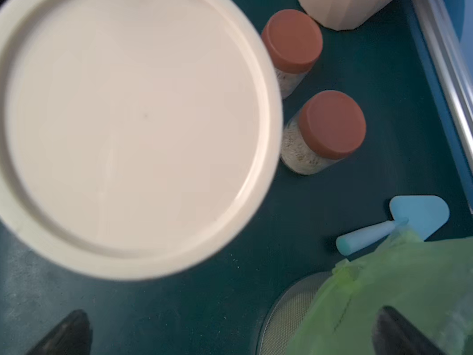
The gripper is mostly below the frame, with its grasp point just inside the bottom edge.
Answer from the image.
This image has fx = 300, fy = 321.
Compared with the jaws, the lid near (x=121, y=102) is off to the left.
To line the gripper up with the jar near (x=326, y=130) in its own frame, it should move 12.3cm to the right and 5.0cm down.
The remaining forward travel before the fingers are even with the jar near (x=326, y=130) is 28.2cm.
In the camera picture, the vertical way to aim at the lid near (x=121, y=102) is up.
